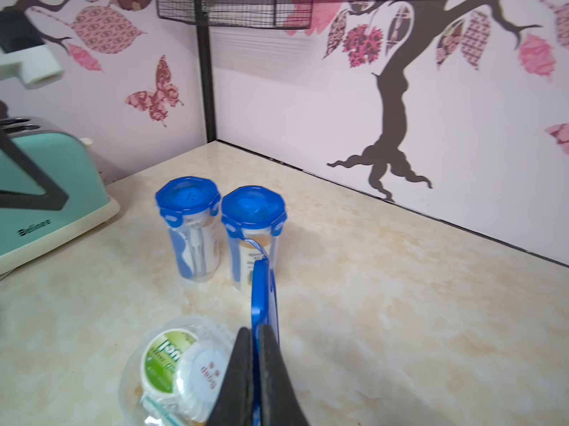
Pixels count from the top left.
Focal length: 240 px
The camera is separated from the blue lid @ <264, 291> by 0.105 m.
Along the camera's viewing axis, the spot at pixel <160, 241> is 0.446 m out.
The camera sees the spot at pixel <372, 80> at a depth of 0.569 m.
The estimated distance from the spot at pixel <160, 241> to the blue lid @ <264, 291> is 0.415 m.
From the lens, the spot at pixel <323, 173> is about 0.726 m away.
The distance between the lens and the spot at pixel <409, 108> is 0.557 m.
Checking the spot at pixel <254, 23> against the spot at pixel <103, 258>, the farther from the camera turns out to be the spot at pixel <254, 23>.
